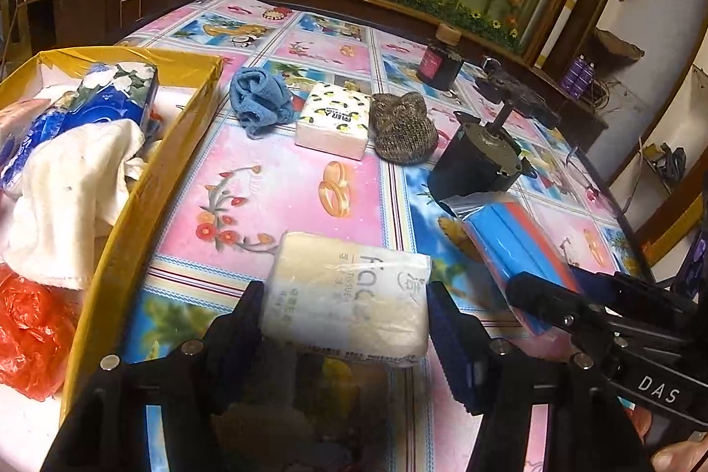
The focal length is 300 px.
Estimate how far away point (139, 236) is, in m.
0.119
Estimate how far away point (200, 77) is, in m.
0.219
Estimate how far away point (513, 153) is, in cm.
20.8
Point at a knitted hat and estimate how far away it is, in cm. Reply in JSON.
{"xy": [402, 129], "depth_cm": 21.8}
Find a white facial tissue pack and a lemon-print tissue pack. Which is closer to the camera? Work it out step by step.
White facial tissue pack: pixel (348, 298), depth ≈ 11.0 cm
Lemon-print tissue pack: pixel (336, 122), depth ≈ 21.8 cm
Depths: 11.0 < 21.8
Closer to the camera: white facial tissue pack
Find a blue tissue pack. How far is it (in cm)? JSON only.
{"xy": [111, 96], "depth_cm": 13.1}
